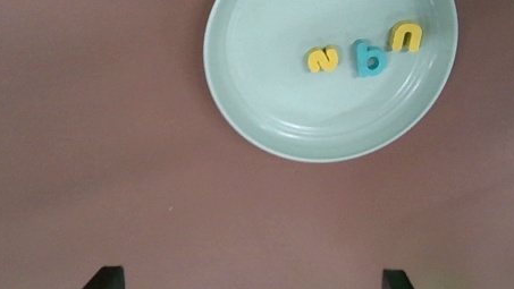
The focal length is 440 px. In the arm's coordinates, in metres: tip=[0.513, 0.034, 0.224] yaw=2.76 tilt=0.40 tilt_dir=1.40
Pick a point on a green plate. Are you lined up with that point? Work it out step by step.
Green plate: at (260, 16)
Where the gripper would land: (245, 62)
Gap right in the image ≈ 0.014 m
Gap up in the image ≈ 0.038 m
Image right, in the arm's axes = (cos(yaw), sin(yaw)) = (cos(2.76), sin(2.76)) = (-0.928, 0.372)
Image up, in the arm's axes = (-sin(yaw), cos(yaw)) = (-0.372, -0.928)
Move = gap right × image right + gap up × image up = 0.014 × (-0.928, 0.372) + 0.038 × (-0.372, -0.928) = (-0.027, -0.030) m
New position = tip + move = (0.513, 0.034) + (-0.027, -0.030) = (0.486, 0.004) m
Length of the move = √((-0.027)² + (-0.030)²) = 0.040 m
Lined up (within 0.02 m)? 0.040 ≥ 0.02, so no
